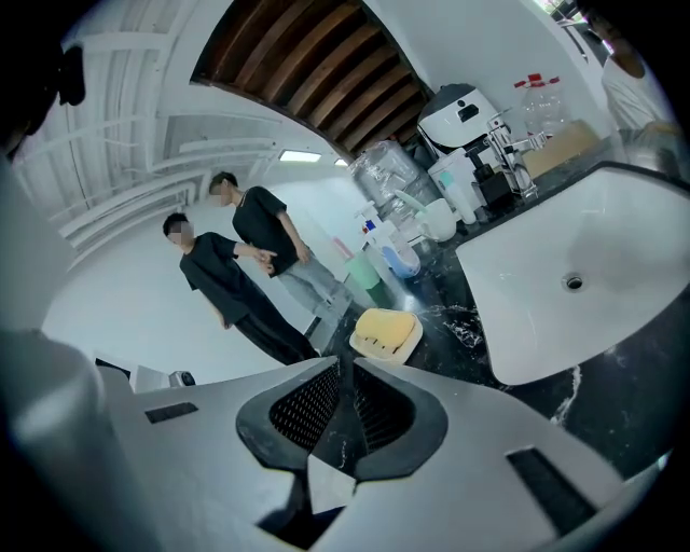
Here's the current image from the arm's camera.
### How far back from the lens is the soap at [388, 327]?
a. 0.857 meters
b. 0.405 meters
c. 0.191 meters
c.

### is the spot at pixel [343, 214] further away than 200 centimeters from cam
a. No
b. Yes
b.

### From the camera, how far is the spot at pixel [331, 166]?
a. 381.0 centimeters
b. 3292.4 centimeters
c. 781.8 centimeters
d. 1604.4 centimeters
a.

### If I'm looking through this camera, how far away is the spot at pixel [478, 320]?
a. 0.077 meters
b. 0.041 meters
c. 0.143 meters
c.

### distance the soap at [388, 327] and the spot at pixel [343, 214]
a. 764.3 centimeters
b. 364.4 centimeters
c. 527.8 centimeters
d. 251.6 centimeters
b.

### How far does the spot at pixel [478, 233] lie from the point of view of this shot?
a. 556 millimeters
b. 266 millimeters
b.

